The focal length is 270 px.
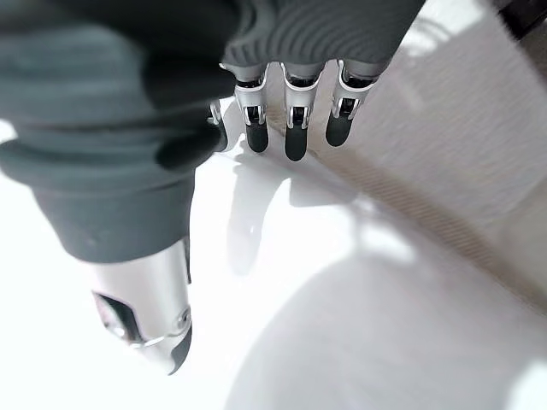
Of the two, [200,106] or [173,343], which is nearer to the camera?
[200,106]

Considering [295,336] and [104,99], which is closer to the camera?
[104,99]

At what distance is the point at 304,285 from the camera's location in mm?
192

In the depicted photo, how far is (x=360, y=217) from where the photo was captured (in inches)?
8.25

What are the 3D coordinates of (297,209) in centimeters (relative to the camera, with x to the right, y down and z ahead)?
(2.8, -0.6, 20.5)

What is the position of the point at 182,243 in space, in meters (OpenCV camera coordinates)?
(-0.021, 0.007, 0.072)

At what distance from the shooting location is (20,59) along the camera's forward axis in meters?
0.04

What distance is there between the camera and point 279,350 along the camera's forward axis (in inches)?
7.23

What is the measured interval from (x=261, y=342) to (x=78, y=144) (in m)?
0.17

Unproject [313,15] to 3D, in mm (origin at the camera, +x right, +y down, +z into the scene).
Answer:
(12, -47, 63)

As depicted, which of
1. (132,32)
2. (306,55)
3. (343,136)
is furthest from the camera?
(343,136)

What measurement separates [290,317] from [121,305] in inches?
5.45

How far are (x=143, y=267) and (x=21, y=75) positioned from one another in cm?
4.3

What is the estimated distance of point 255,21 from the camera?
0.06m

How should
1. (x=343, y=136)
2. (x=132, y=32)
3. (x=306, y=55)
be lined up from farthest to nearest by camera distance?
(x=343, y=136) > (x=306, y=55) > (x=132, y=32)

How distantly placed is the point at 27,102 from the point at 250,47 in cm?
5.0

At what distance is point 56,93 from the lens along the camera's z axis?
0.04 meters

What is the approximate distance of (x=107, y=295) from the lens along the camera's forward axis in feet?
0.22

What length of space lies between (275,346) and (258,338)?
1.3 centimetres

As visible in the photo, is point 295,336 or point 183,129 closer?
point 183,129

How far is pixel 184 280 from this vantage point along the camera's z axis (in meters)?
0.08

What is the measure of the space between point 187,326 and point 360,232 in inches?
6.14

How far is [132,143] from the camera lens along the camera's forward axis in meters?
0.05
